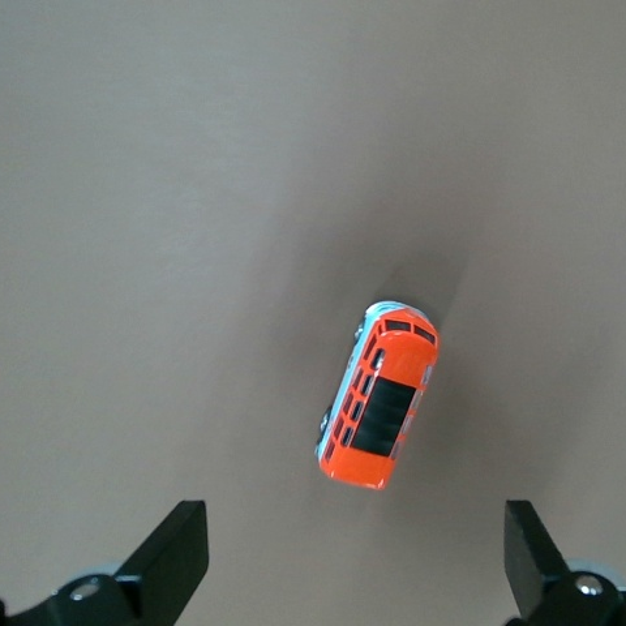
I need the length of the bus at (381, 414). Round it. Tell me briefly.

That's around 13 cm.

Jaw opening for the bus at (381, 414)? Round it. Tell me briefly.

6 cm, roughly.

